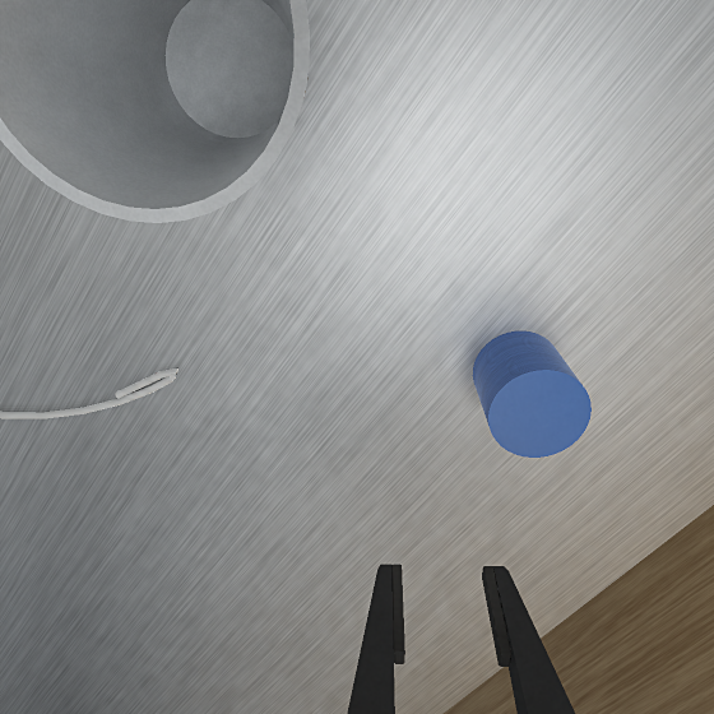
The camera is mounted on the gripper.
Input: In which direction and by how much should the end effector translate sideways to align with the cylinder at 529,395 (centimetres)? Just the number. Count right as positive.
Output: +3.7
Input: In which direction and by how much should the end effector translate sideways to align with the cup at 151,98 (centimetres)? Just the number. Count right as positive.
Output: -8.7
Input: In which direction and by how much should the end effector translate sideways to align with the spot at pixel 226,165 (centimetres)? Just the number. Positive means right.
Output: -5.8
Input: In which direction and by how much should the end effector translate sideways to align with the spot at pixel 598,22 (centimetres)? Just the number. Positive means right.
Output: +5.2
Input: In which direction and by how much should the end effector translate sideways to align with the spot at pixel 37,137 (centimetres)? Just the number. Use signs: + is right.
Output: -9.1
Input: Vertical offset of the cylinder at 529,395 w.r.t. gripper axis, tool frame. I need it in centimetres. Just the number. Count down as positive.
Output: -0.3
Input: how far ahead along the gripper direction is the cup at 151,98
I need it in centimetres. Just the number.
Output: 9.5
